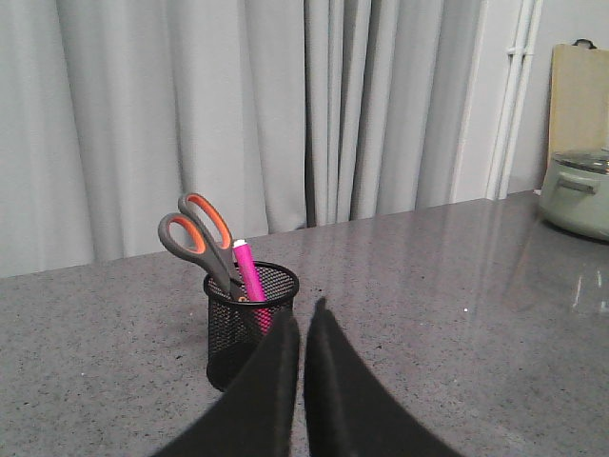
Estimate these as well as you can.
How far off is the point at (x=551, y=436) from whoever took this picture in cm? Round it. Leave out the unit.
41
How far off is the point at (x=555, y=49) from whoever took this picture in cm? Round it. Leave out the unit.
117
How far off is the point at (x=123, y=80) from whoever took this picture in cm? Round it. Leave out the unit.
61
